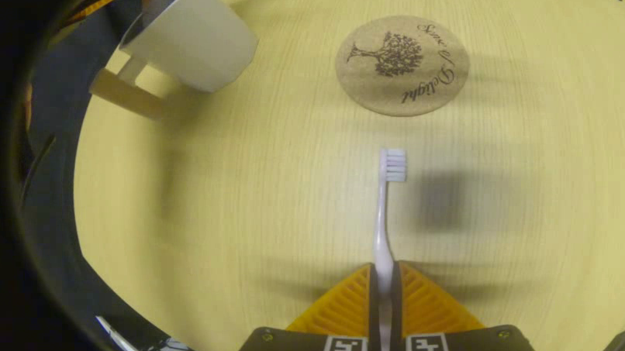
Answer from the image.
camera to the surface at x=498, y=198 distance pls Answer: In camera coordinates, the surface at x=498, y=198 has a depth of 12.3 cm.
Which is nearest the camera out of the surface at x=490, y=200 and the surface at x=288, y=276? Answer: Of the surface at x=490, y=200 and the surface at x=288, y=276, the lower depth value goes to the surface at x=490, y=200.
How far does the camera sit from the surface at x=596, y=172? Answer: The z-distance from the camera to the surface at x=596, y=172 is 9.1 cm.
